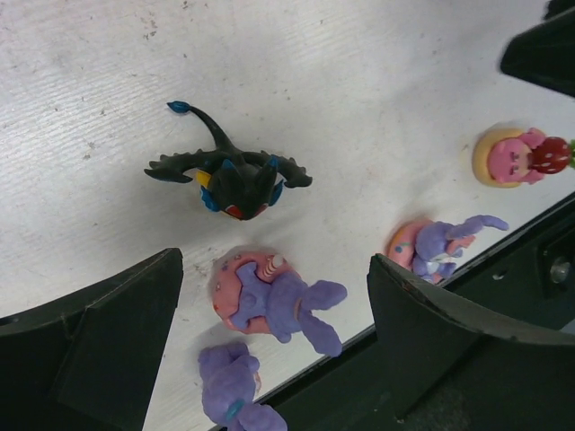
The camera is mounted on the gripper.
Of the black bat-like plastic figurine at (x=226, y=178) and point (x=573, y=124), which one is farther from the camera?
Point (x=573, y=124)

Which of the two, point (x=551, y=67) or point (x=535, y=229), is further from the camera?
Point (x=535, y=229)

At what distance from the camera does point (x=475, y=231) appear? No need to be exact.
23 centimetres

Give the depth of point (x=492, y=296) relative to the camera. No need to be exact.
36 centimetres

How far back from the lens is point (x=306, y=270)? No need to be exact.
27 centimetres

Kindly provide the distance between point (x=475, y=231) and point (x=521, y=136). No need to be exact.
13 centimetres

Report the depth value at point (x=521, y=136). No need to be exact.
30 centimetres

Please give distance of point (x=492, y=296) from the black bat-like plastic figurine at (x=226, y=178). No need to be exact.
32 centimetres

